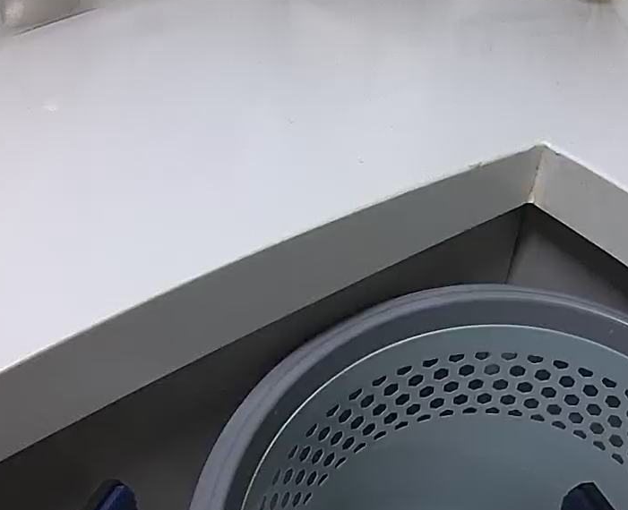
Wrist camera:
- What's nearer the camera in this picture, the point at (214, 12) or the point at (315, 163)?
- The point at (315, 163) is the nearer one.
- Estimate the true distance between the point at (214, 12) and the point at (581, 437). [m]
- ~0.476m
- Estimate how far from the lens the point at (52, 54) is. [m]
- Somewhere near 0.439m.
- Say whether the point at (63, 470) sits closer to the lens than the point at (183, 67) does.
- Yep
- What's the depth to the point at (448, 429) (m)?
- 0.309m or so.
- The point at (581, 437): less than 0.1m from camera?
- Nope
